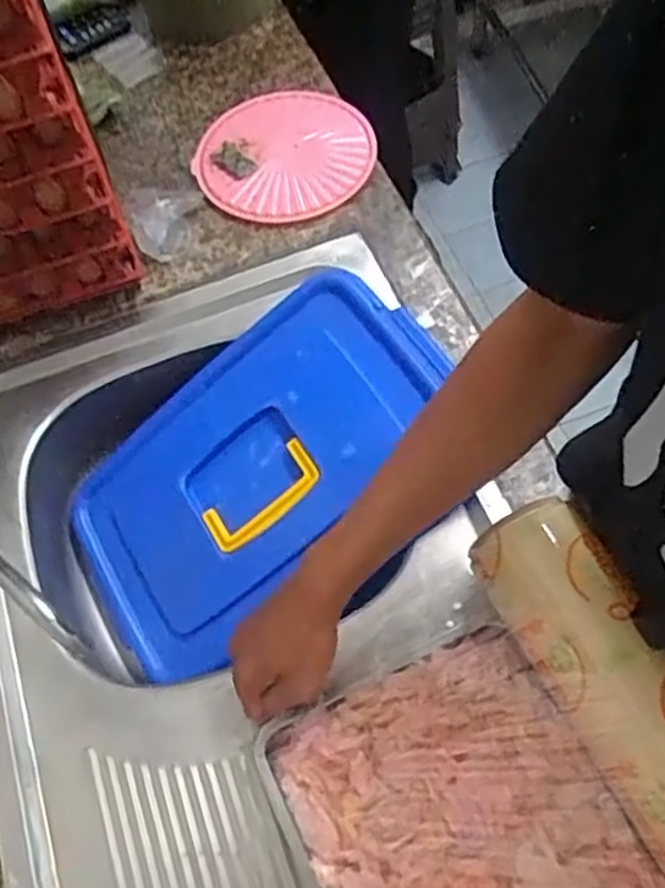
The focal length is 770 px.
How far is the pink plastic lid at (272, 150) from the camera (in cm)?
91.0
